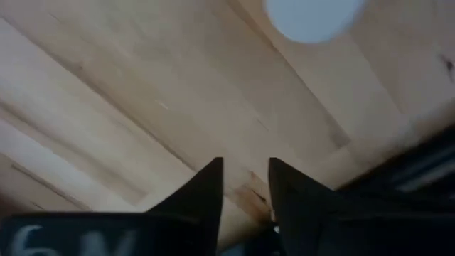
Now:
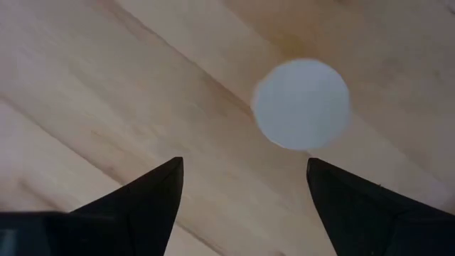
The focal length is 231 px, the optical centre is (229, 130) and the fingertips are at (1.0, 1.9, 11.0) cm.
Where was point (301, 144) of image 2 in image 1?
[306, 33]
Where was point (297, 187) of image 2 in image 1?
[275, 105]
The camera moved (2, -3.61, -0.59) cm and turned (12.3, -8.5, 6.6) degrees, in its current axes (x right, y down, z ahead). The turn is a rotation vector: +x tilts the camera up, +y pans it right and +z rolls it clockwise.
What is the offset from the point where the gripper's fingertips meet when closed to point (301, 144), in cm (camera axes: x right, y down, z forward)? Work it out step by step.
Same point in image 1: (306, 33)
Lens distortion: small
Without the rotation = (306, 33) rotated by (-12.3, 8.5, -6.6) degrees = (330, 74)
Parallax in y = 74 - 144 = -70 px
Pixels from centre = 74 - 130 = -56 px
Depth = (focal length * move down - pixels from centre * move ahead) / parallax = (231 * (-3.61) - (-56) * (-0.59)) / (-70) = (-833.91 - 33.04) / (-70) = -866.95 / (-70) = 12.4 cm
Right of the camera = (x - centre x) * depth / focal length = (301 - 229) * 12.4 / 231 = 3.9 cm
Down from the camera = (y - centre y) * depth / focal length = (144 - 130) * 12.4 / 231 = 0.8 cm
From the fingertips = (right, down, depth) - fingertips = (3.9, 0.8, 12.4) - (1.0, 1.9, 11.0) = (2.9, -1.1, 1.4) cm
Would closing now pinch that exact spot? no
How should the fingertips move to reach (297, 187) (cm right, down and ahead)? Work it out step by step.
Same point in image 1: (275, 105)
Lens distortion: small
Without the rotation = (275, 105) rotated by (-12.3, 8.5, -6.6) degrees = (311, 147)
Parallax in y = 147 - 187 = -40 px
Pixels from centre = 147 - 130 = 17 px
Depth = (focal length * move down - pixels from centre * move ahead) / parallax = (231 * (-3.61) - 17 * (-0.59)) / (-40) = (-833.91 - (-10.03)) / (-40) = -823.88 / (-40) = 20.6 cm
Right of the camera = (x - centre x) * depth / focal length = (297 - 229) * 20.6 / 231 = 6.1 cm
Down from the camera = (y - centre y) * depth / focal length = (187 - 130) * 20.6 / 231 = 5.1 cm
From the fingertips = (right, down, depth) - fingertips = (6.1, 5.1, 20.6) - (1.0, 1.9, 11.0) = (5.1, 3.2, 9.6) cm
Would closing now pinch that exact spot? no
